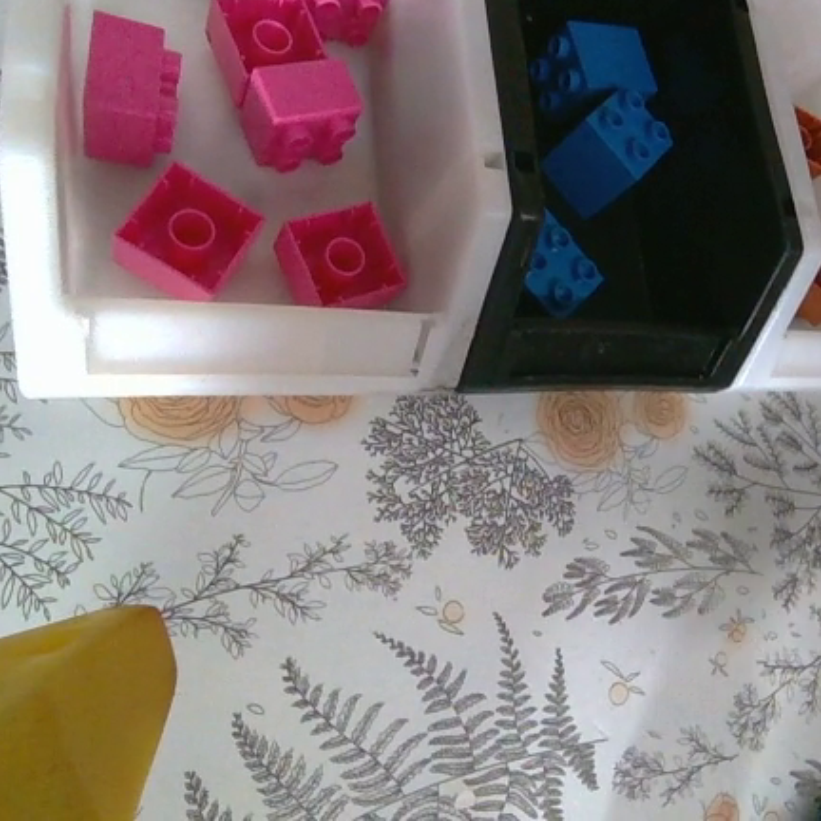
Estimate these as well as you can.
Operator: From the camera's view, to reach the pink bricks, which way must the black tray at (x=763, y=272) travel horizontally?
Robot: left
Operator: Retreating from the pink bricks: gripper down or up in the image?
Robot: down
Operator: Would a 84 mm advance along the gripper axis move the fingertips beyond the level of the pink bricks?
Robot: nope
